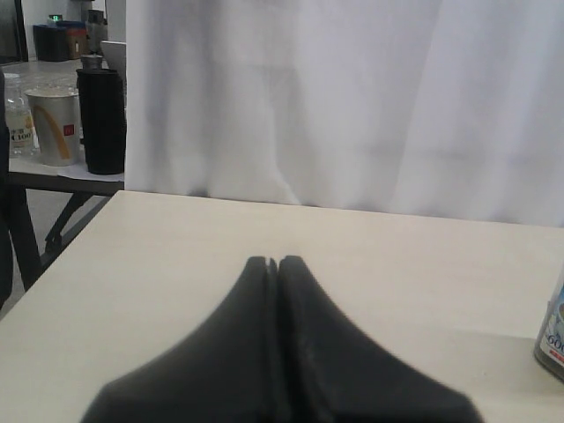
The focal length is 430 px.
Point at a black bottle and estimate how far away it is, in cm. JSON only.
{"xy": [103, 120], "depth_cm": 77.6}
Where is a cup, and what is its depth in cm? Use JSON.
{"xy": [55, 125], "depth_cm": 78.0}
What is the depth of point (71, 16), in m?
4.344
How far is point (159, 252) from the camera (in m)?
0.546
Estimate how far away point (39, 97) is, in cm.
75.4
